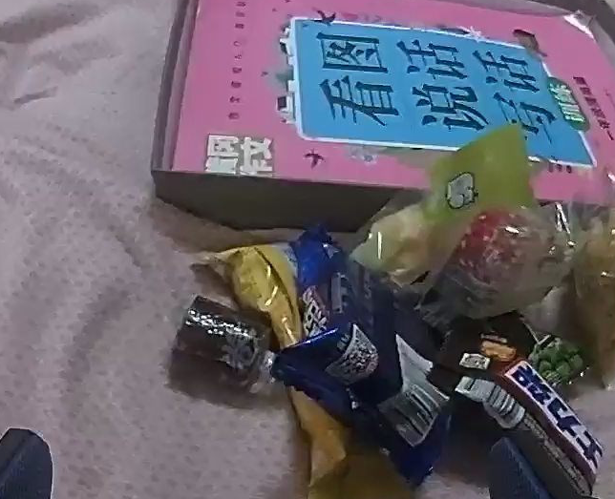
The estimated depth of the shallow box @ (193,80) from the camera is 29 centimetres.
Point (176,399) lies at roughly 20 centimetres from the camera.
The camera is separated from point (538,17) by 39 centimetres.
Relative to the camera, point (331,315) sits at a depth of 16 centimetres.
